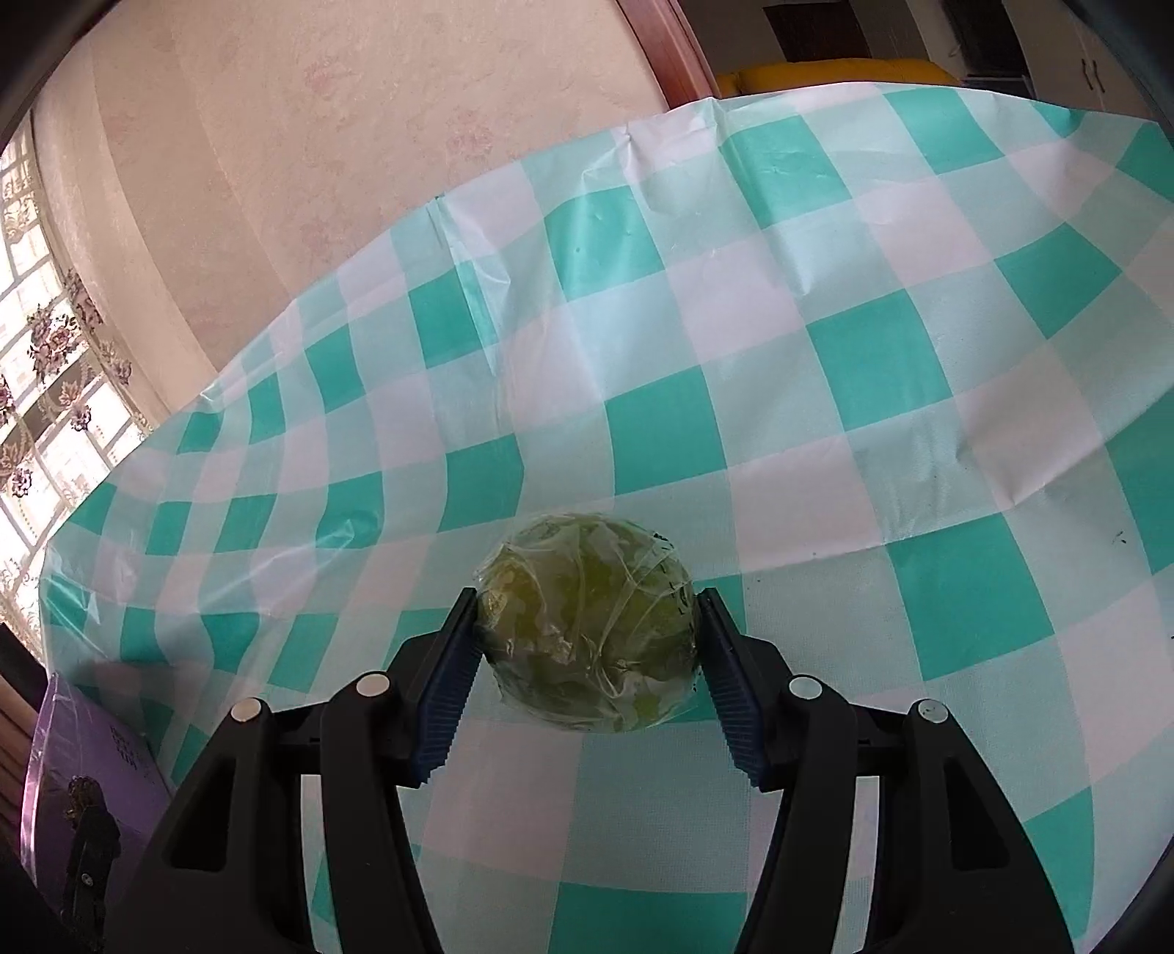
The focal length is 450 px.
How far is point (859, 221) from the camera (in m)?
0.17
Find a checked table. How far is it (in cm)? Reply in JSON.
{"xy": [844, 412], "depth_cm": 17.6}
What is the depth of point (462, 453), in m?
0.28
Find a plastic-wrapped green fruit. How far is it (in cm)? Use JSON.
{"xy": [585, 624], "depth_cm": 9.4}
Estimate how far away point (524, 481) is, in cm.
25.8
